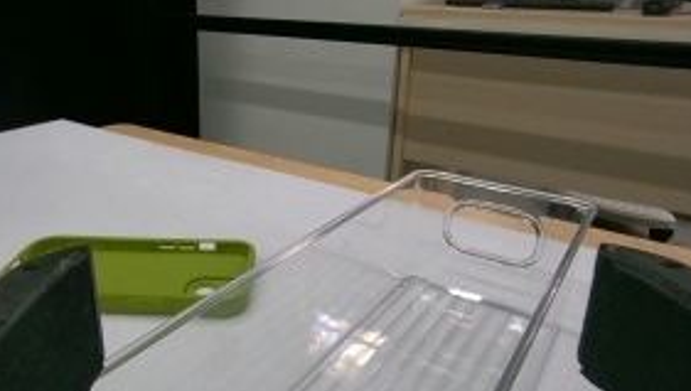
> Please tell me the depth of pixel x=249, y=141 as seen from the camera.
1.88 m
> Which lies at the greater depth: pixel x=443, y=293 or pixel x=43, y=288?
pixel x=443, y=293
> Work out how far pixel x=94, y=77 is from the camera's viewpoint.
1.56 m
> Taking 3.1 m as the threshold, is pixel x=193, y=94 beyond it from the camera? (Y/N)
N
